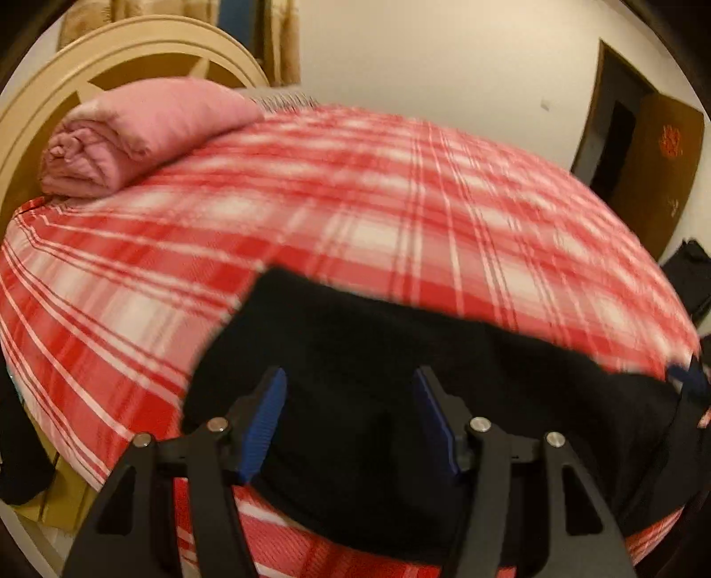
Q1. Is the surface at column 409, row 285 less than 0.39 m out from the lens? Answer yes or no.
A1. Yes.

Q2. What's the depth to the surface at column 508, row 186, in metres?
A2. Seen from the camera, the surface at column 508, row 186 lies at a depth of 0.491 m.

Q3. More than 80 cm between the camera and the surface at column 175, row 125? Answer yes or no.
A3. No.

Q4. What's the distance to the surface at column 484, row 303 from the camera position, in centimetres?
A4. From where the picture was taken, the surface at column 484, row 303 is about 21.7 cm away.

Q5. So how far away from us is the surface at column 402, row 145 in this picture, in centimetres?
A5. In camera coordinates, the surface at column 402, row 145 has a depth of 57.7 cm.

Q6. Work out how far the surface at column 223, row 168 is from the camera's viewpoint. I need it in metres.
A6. Measured from the camera, the surface at column 223, row 168 is 0.383 m away.

